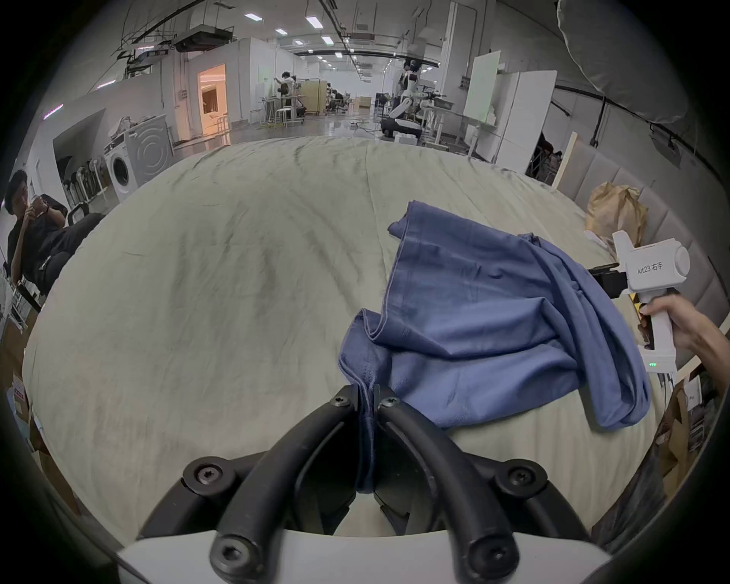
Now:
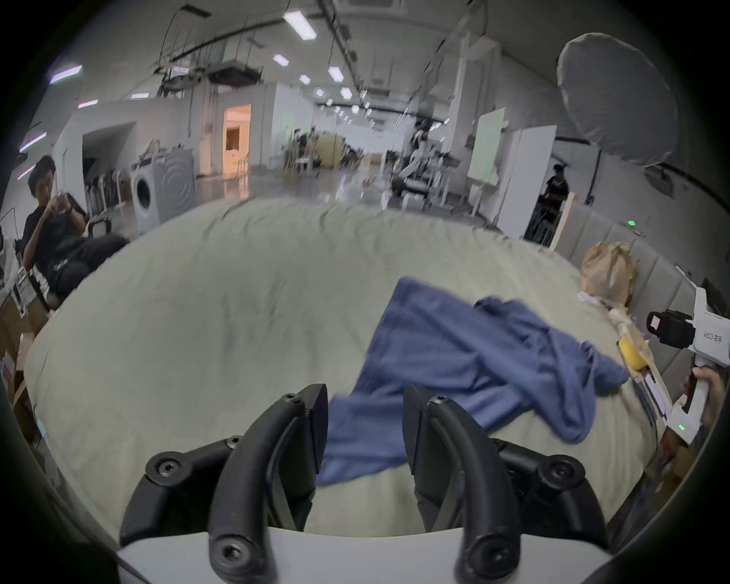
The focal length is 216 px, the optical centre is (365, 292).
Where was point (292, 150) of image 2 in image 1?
[273, 101]
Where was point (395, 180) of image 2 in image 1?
[385, 120]
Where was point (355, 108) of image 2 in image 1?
[338, 55]
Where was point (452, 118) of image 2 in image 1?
[444, 60]
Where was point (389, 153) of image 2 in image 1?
[378, 96]
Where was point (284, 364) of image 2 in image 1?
[234, 297]
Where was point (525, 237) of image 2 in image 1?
[525, 174]
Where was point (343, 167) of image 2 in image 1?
[329, 112]
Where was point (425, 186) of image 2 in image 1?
[418, 126]
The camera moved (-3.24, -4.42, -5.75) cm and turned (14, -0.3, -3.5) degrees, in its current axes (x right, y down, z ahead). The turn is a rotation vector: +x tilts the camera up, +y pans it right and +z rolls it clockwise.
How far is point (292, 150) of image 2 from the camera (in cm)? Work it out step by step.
Same point in image 1: (273, 101)
Lens distortion: too large to triangulate
Depth by eye ≈ 508.6 cm
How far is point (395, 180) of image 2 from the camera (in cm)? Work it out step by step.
Same point in image 1: (385, 120)
Lens distortion: too large to triangulate
Depth by eye ≈ 362.1 cm
